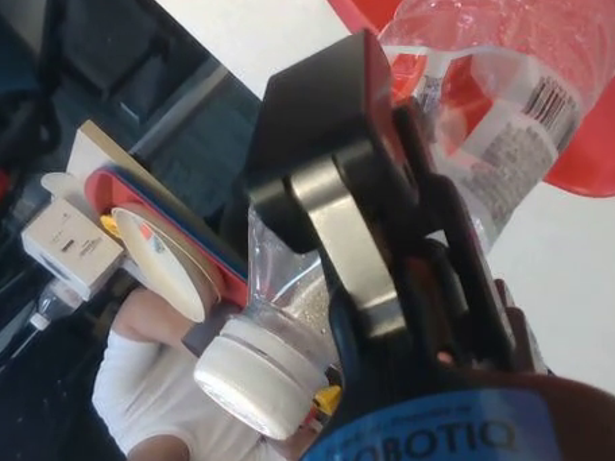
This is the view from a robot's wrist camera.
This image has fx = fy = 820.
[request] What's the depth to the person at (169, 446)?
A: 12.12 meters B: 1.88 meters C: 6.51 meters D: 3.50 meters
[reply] B
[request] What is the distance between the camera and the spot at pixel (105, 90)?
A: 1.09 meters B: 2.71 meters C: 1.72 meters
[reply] C
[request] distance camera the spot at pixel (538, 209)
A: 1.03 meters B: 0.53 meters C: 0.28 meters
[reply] B
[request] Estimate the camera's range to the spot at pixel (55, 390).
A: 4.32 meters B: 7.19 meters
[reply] A
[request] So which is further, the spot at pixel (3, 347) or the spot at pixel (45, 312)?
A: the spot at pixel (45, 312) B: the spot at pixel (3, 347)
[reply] B
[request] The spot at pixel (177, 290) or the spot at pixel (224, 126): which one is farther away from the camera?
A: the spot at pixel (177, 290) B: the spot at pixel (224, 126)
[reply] B
